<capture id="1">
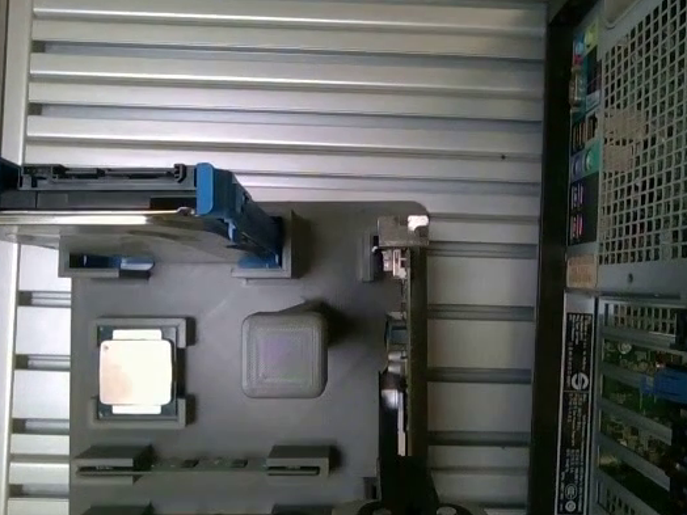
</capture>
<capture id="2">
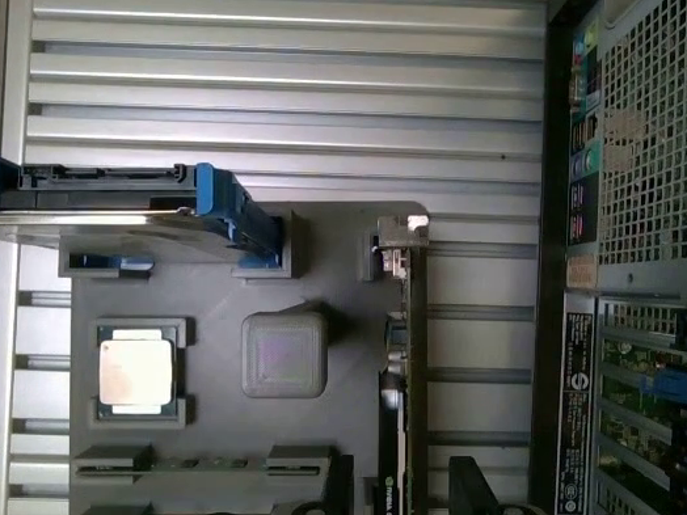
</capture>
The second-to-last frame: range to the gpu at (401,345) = 24.6 cm
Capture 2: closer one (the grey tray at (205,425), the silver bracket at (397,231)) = the silver bracket
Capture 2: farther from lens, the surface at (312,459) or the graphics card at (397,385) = the surface at (312,459)
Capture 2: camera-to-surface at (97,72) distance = 33.8 cm
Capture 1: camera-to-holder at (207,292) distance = 32.0 cm
